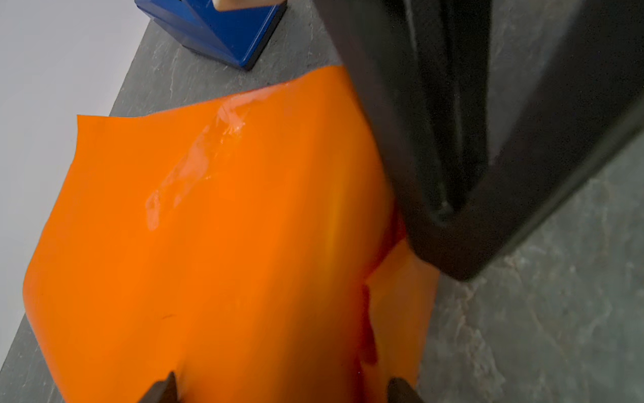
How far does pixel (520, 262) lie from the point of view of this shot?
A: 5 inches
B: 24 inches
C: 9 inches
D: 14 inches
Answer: A
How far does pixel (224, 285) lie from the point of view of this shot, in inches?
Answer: 4 inches
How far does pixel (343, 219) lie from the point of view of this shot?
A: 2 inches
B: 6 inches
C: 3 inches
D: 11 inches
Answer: C
